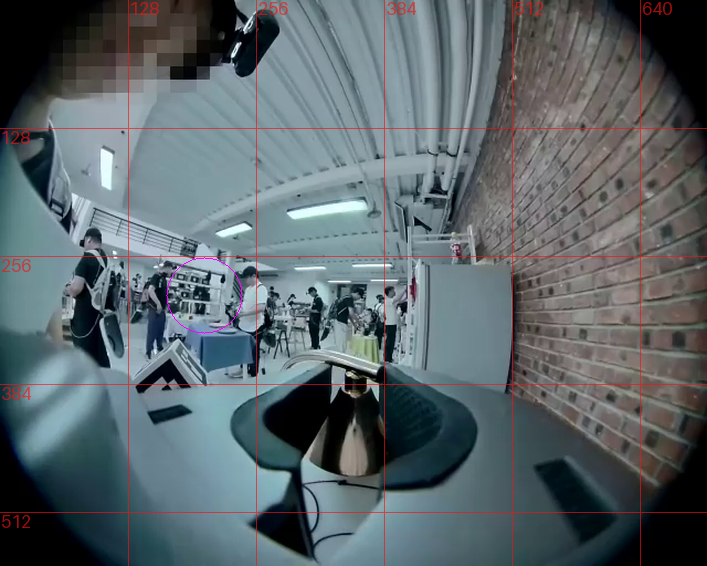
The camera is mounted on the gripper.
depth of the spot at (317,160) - 1.79 meters
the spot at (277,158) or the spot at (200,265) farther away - The spot at (200,265)
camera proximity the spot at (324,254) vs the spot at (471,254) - The spot at (471,254)
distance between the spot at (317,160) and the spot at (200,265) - 4.17 meters
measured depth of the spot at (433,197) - 1.77 meters
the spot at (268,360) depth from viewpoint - 2.95 meters
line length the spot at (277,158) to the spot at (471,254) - 2.44 meters
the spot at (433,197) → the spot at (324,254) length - 2.90 meters
